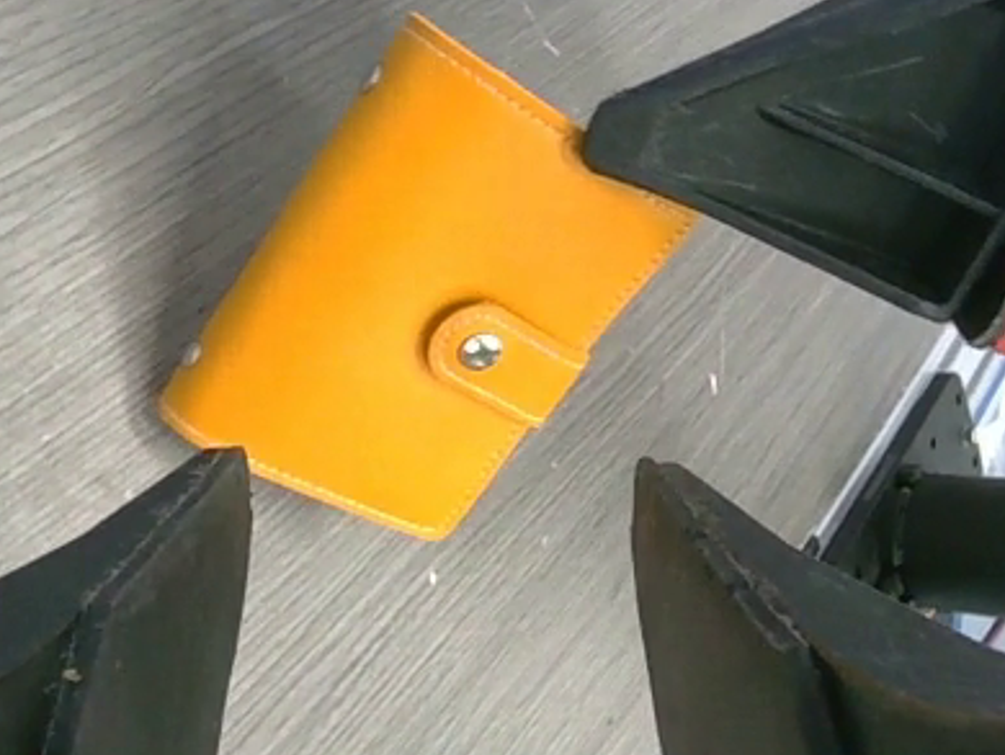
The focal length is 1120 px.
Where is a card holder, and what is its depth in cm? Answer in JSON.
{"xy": [452, 264], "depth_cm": 23.5}
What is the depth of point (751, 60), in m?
0.213
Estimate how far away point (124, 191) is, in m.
0.252
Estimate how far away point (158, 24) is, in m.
0.260
